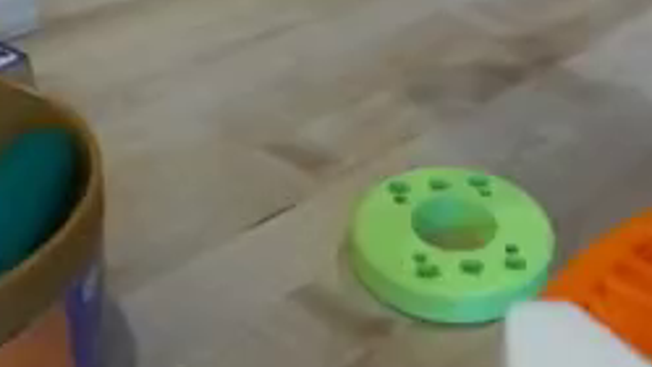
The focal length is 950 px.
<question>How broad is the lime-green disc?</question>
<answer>8.8 cm</answer>
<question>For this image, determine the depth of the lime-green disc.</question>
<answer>42.9 cm</answer>
